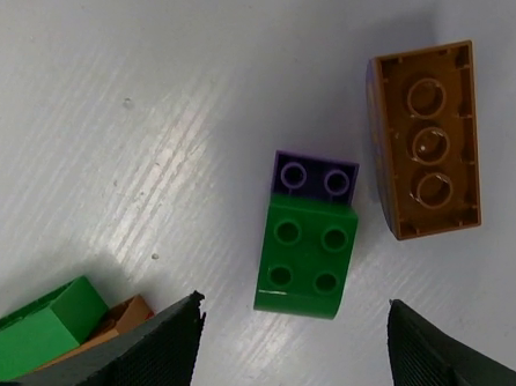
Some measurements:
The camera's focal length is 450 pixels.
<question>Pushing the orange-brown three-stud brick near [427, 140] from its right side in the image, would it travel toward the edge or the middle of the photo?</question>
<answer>the middle</answer>
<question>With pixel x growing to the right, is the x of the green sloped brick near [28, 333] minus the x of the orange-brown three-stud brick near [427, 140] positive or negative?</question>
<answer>negative</answer>
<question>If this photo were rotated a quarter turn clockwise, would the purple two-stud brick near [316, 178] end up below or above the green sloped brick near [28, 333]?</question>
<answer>below</answer>
